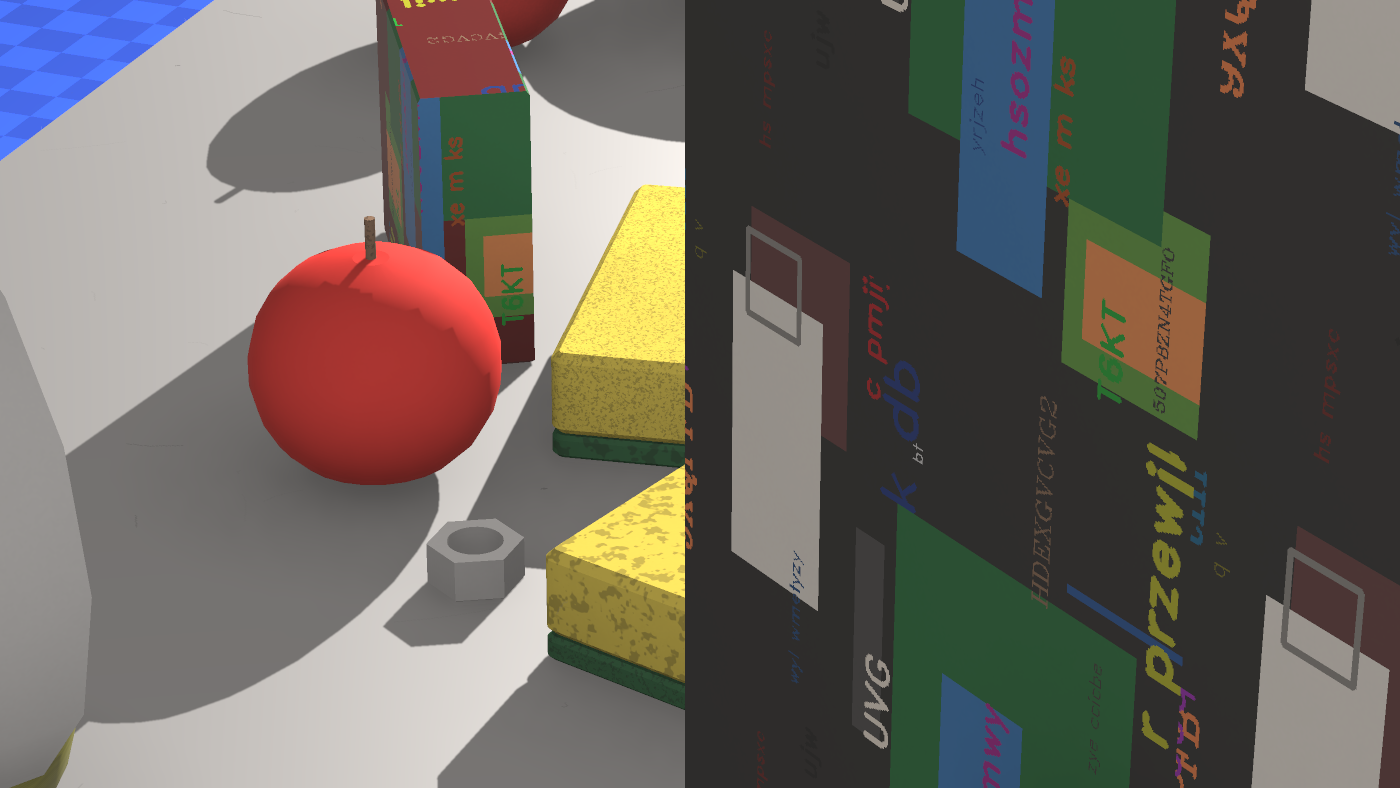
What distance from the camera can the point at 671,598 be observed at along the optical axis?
0.85m

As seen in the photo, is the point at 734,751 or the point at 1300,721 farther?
the point at 734,751

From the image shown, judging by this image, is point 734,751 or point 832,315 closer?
point 832,315

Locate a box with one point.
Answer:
(460, 152)

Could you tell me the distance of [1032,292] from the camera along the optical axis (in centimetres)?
59.2

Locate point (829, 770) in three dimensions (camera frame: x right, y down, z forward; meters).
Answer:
(0.022, 0.064, 0.676)

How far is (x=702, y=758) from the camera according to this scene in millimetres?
711

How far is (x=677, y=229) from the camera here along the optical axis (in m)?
1.01

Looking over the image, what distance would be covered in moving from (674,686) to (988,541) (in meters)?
0.25

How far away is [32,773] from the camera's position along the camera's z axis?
1.925 feet

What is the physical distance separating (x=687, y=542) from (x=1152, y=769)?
0.12 metres

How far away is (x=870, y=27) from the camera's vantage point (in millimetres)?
609

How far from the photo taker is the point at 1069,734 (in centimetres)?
61.4

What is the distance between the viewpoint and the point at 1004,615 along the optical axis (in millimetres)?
620

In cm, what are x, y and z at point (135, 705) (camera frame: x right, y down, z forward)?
(-12.1, 6.7, 85.9)

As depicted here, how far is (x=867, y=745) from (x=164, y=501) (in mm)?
319

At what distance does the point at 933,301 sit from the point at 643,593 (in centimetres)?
24.9

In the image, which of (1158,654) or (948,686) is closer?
(1158,654)
